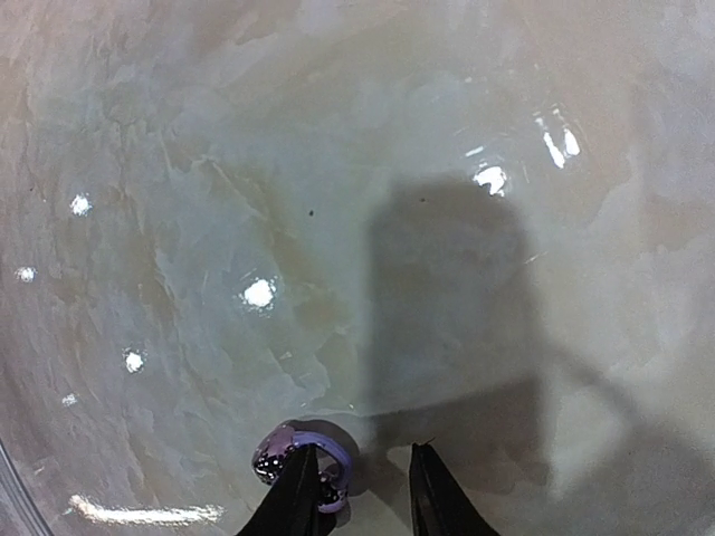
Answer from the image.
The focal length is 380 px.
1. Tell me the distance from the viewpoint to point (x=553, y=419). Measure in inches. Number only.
3.3
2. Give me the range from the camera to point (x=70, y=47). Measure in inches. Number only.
4.8
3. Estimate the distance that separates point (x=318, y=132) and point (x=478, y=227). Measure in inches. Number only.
1.8
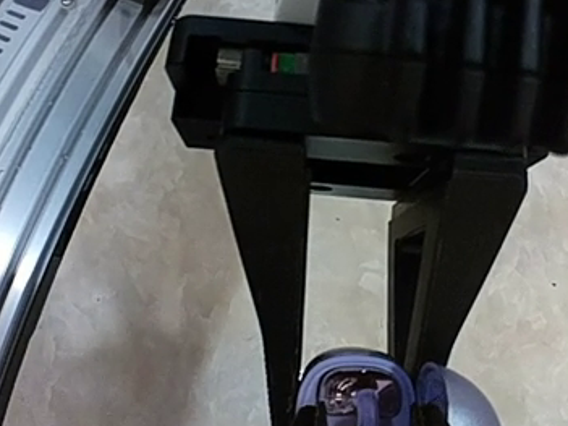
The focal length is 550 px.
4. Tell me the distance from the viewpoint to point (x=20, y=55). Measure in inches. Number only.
14.7
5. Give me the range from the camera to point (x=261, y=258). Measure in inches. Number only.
4.9
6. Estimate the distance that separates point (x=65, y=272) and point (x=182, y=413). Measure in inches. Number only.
4.5
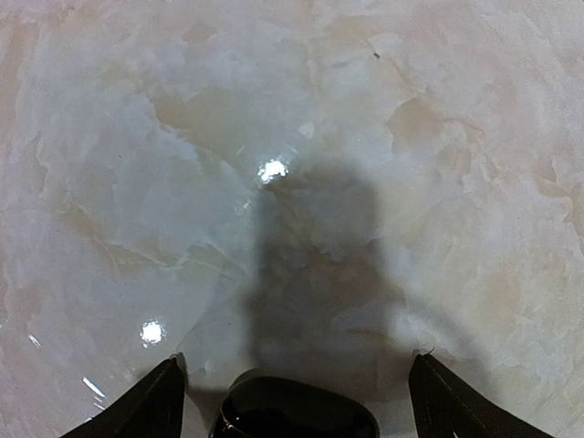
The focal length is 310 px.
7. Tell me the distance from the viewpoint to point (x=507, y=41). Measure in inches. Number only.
3.6
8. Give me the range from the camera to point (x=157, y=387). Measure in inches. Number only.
2.9
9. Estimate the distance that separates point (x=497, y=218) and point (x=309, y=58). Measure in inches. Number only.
3.3
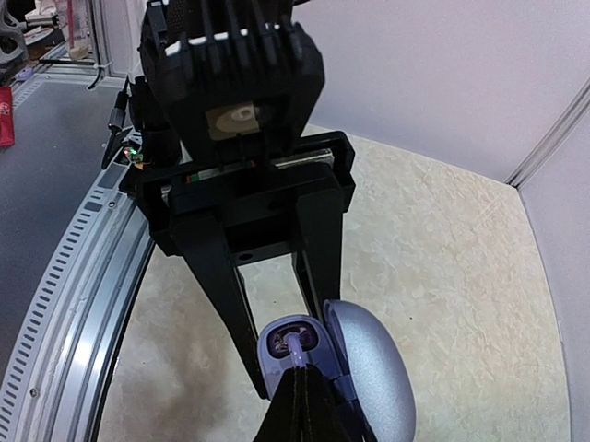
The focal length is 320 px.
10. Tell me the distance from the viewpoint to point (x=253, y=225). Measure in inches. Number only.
6.0
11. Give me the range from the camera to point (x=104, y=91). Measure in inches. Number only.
21.2
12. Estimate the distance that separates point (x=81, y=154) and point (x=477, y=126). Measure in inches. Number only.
30.5
